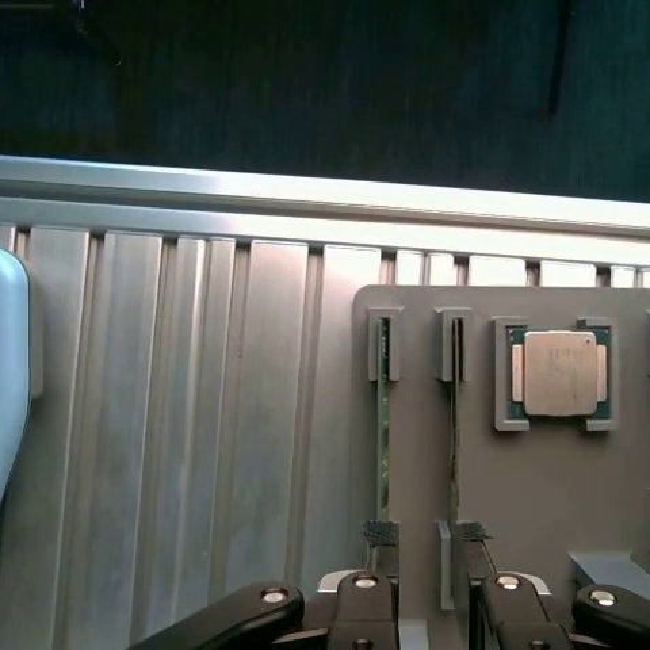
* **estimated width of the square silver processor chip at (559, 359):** 3.8cm.
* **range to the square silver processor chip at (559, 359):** 27.1cm.
